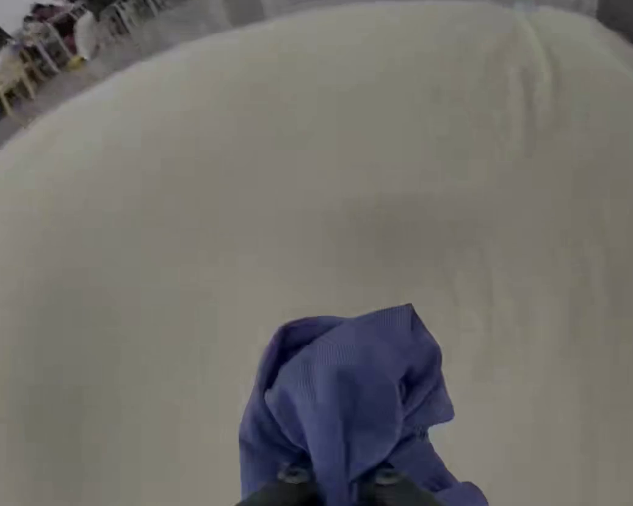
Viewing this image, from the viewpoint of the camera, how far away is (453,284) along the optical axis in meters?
0.26

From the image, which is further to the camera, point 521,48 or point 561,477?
point 521,48

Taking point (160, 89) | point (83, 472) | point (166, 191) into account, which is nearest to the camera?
point (83, 472)

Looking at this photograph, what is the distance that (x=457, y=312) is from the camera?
0.808ft

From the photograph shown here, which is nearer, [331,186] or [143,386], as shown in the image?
[143,386]

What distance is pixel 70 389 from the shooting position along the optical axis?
27.9cm

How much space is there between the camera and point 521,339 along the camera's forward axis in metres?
0.22

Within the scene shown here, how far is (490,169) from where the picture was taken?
0.32 m

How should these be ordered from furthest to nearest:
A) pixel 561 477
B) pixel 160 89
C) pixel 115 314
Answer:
pixel 160 89
pixel 115 314
pixel 561 477

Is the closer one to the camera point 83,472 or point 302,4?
point 83,472

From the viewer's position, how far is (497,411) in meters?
0.20

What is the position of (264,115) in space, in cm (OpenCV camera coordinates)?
(-7.2, -18.8, 45.0)

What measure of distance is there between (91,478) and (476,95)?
1.975 ft

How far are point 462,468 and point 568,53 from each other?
679 millimetres

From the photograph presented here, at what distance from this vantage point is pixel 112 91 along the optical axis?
27.82 inches

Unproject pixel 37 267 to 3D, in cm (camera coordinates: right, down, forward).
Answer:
(-40.4, 0.4, 40.0)

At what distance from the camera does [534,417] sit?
190 mm

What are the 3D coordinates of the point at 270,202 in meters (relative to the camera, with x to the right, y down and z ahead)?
(-0.046, -0.051, 0.349)

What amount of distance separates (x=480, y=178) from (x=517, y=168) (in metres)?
0.05

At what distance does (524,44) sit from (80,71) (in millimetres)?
4521

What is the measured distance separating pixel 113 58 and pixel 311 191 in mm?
3897

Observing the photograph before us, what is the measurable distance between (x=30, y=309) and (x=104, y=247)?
5.71 inches

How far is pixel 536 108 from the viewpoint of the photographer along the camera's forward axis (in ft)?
1.21
